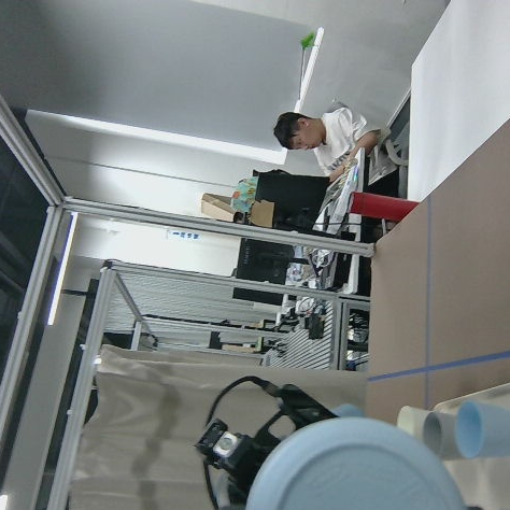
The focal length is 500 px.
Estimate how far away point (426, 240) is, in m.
0.974
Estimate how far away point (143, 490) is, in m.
1.355
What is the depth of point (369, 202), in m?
1.149
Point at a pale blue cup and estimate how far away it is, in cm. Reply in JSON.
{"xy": [490, 430], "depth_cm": 59.0}
